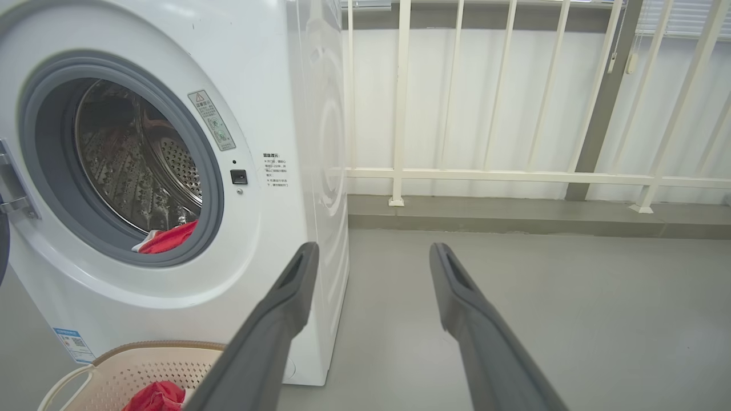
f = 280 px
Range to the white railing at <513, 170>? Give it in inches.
51.5
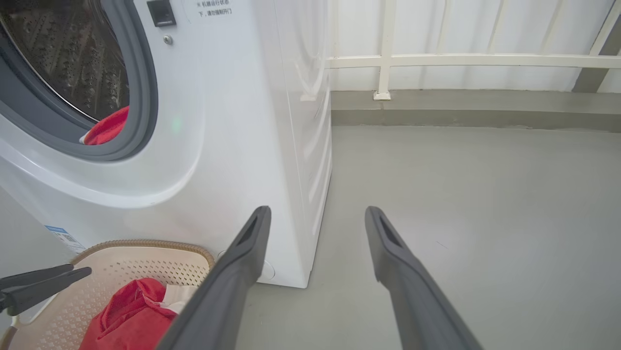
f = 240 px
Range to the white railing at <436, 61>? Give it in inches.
37.2
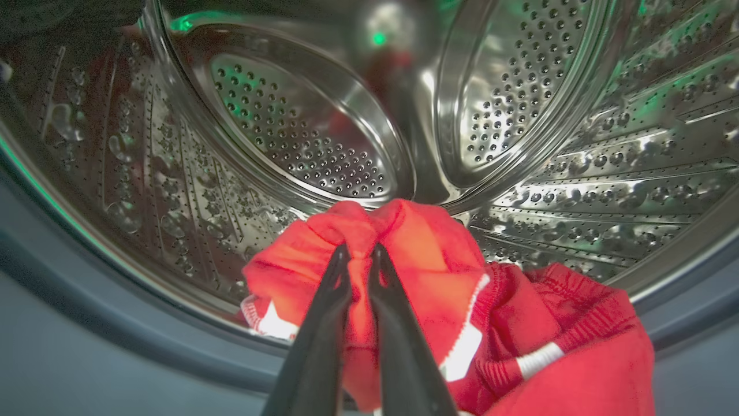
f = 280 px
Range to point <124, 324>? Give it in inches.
5.5
